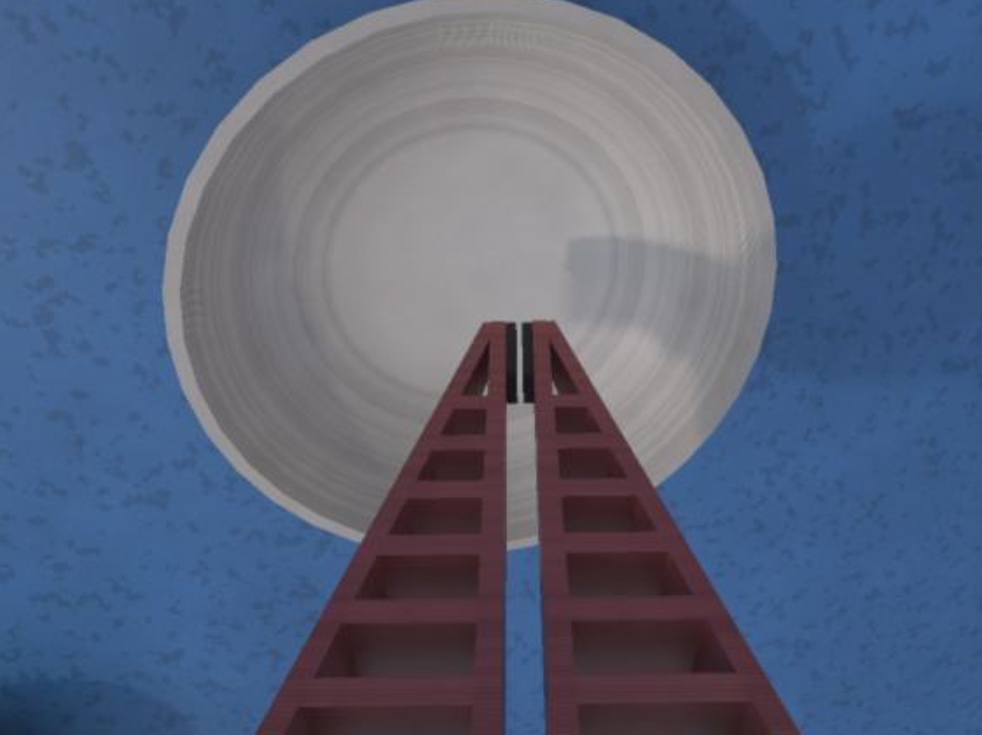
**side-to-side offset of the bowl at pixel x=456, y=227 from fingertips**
left 1.4 centimeters

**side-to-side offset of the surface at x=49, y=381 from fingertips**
left 11.3 centimeters

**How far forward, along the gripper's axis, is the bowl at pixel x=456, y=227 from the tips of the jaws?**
3.2 centimeters

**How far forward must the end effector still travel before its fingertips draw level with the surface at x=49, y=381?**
1.3 centimeters

